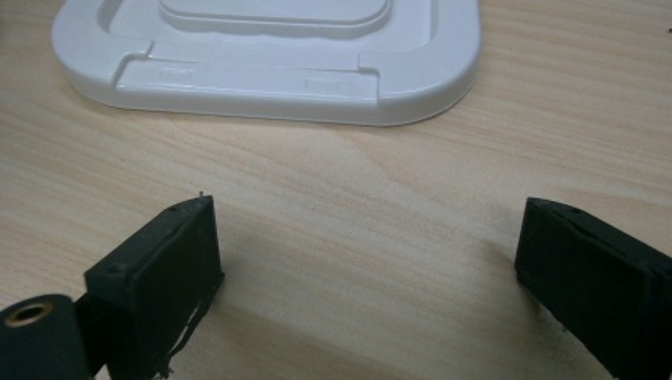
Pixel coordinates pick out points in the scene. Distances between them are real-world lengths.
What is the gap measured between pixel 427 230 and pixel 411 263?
0.012m

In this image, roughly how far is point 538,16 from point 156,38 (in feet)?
0.539

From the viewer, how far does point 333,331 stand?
9.2 centimetres

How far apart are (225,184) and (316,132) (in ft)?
0.119

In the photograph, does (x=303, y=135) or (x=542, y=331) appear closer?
(x=542, y=331)

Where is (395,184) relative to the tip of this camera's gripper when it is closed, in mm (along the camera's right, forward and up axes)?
(11, 1, 8)

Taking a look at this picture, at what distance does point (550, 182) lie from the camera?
11.3cm

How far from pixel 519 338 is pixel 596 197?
0.055 meters

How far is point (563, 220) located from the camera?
7.1cm

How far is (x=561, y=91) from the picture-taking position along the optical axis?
13.2cm

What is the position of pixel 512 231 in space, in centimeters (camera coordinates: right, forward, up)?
(5.4, 10.5, -1.3)

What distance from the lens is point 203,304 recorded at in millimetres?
94

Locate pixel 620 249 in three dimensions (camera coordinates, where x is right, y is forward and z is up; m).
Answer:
(0.051, 0.061, -0.011)

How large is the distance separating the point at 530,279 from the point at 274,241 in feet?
0.230

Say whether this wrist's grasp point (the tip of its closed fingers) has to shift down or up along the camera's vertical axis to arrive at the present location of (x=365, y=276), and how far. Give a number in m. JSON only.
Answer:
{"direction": "down", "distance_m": 0.018}

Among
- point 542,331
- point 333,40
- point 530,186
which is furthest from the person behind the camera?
point 333,40

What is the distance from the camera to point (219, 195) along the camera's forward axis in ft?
0.368

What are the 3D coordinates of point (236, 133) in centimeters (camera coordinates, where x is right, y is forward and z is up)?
(-3.5, 12.4, 2.0)

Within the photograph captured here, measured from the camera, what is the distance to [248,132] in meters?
0.124

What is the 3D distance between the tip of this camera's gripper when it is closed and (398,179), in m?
0.016

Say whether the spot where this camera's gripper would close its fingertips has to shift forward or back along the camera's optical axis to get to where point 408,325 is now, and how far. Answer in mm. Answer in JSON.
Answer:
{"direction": "back", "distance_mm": 20}

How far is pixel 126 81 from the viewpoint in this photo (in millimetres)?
121

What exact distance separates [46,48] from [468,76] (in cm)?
17.3

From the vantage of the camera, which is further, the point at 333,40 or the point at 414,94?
the point at 333,40

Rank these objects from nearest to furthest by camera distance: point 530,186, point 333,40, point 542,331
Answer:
point 542,331
point 530,186
point 333,40

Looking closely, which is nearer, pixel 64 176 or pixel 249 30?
pixel 64 176

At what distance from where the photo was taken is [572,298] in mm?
70
